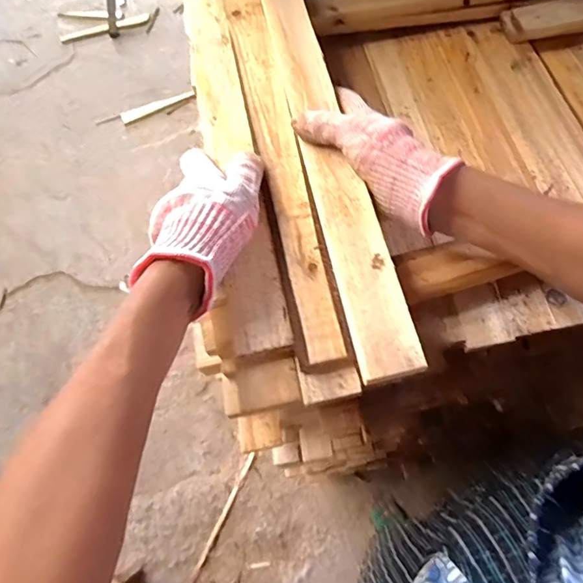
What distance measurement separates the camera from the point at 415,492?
4.191 ft

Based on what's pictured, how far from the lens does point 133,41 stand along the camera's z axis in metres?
2.137

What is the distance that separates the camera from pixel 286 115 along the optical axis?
0.410 m

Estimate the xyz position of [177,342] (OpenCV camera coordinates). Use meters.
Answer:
(-0.072, 0.031, 0.304)

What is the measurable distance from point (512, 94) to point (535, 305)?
0.266 meters

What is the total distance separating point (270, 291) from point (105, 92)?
2.062 meters

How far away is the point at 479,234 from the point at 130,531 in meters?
1.330

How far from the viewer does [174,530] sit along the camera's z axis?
1323mm

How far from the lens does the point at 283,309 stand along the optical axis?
1.103ft

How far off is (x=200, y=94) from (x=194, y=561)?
124.6cm

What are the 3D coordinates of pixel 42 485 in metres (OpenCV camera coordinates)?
(-0.115, 0.089, 0.233)

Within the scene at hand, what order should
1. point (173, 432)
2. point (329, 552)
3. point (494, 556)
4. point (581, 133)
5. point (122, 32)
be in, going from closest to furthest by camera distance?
point (494, 556) → point (581, 133) → point (329, 552) → point (173, 432) → point (122, 32)

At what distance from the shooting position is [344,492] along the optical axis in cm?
130.1

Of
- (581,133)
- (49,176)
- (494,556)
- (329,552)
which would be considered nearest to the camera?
(494,556)

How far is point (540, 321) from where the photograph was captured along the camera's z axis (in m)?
0.389

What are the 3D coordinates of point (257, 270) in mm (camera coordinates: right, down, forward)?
(-24, -17, 349)

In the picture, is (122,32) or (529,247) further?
(122,32)

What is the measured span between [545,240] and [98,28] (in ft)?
8.230

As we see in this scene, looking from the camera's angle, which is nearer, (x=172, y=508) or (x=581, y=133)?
(x=581, y=133)

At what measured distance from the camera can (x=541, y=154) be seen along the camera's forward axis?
0.459m

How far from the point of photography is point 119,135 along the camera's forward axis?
1.922 metres

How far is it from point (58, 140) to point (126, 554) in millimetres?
1549

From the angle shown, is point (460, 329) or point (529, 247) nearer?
point (529, 247)
